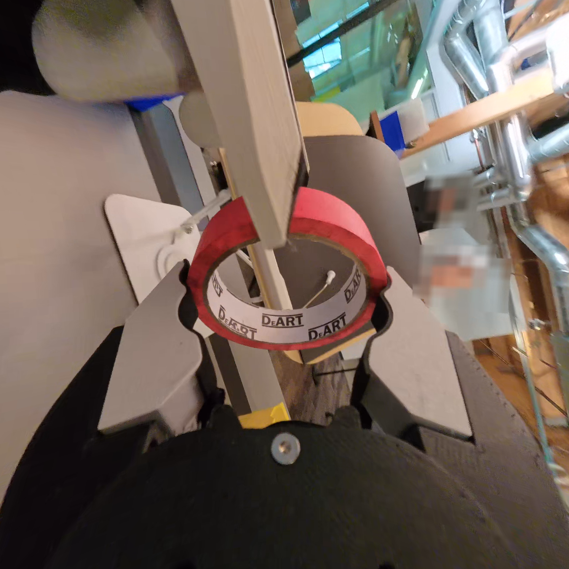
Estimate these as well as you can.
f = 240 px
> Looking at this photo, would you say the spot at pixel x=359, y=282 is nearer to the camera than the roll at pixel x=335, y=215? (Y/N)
N
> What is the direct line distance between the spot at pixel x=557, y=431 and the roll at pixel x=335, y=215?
It's about 6.318 meters.
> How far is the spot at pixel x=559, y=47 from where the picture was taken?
Approximately 1.663 meters.
